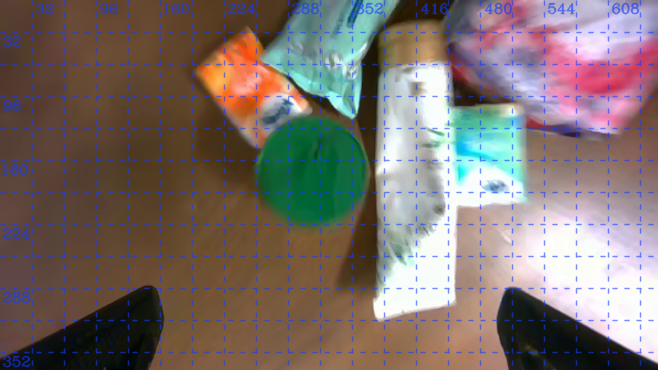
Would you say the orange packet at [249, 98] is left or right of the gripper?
left
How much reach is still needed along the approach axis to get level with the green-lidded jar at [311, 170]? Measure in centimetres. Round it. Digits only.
12
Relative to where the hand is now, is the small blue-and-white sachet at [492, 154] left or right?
right
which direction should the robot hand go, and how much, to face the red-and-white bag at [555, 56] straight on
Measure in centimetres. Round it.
15 to the right, 6 up
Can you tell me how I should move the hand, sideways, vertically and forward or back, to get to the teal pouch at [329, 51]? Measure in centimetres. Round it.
0 to the right, 6 up, 19 forward
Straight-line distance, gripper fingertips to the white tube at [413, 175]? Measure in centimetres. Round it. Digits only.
18
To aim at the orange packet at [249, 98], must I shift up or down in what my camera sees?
up
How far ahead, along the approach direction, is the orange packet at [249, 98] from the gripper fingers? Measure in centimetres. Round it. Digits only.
20
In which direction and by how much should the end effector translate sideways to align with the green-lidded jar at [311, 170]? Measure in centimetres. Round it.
1 to the left
